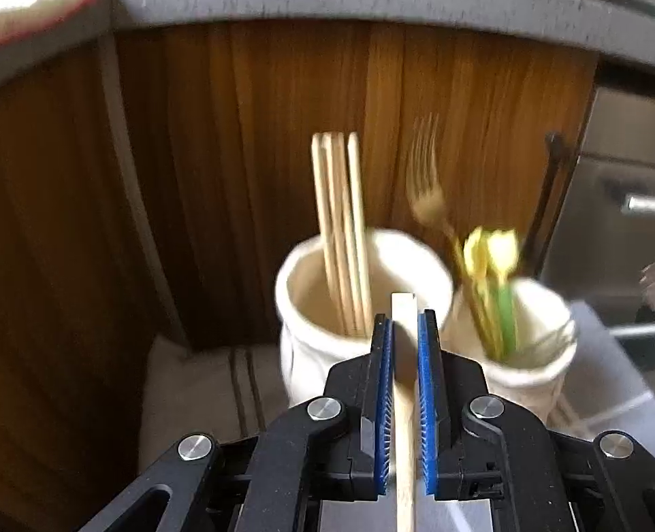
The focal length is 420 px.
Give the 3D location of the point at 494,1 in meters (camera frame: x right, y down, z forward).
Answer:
(0.121, -0.203, 0.256)

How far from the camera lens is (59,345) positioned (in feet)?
1.03

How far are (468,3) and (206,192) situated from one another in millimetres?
313

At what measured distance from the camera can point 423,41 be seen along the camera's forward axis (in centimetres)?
31.0

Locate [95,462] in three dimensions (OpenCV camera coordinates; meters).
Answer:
(-0.244, 0.201, 0.347)

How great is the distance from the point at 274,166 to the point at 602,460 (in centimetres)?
38.5

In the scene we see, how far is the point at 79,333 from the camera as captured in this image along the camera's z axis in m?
0.35

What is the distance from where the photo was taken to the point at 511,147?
0.36 metres

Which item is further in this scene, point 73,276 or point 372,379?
point 73,276

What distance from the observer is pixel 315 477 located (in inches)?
2.81

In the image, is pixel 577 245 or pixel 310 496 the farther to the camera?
pixel 577 245

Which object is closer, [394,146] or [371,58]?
[371,58]

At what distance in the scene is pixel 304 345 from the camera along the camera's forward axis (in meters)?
0.19

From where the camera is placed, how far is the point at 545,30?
0.26 meters

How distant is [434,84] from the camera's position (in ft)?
1.09

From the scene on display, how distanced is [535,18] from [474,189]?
0.605ft

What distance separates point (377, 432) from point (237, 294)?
0.46 m

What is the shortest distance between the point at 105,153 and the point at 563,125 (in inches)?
18.03

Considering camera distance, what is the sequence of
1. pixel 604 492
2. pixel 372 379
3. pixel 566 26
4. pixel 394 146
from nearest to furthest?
pixel 604 492, pixel 372 379, pixel 566 26, pixel 394 146

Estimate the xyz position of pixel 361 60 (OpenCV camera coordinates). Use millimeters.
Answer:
(24, -175, 327)

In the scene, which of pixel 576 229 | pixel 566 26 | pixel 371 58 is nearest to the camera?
pixel 566 26

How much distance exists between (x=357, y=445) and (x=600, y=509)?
1.88 inches

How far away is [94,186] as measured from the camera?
14.41 inches
